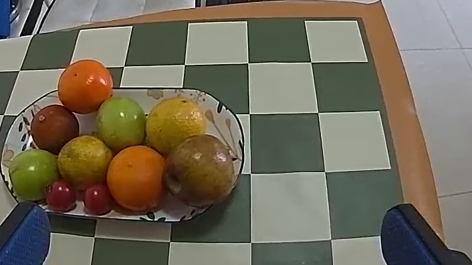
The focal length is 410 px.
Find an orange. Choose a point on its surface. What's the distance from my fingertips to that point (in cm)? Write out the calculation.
Where the fingertips would meet: at (216, 203), depth ≈ 12.9 cm
Orange: at (136, 171), depth ≈ 38.3 cm
Forward = object depth − fingertip depth = 38.3 − 12.9 = 25.4 cm
Right of the fingertips ≈ -7.4 cm
Down from the fingertips ≈ 4.1 cm
Straight-line distance = √(forward² + right² + down²) = √(25.4² + (-7.4)² + 4.1²) = 26.8 cm
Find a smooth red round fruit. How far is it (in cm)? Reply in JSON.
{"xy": [95, 197], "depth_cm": 38.4}
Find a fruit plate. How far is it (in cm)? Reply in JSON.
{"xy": [222, 122], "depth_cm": 45.0}
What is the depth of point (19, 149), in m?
0.451
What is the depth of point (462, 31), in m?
1.502
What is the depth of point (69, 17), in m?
1.058
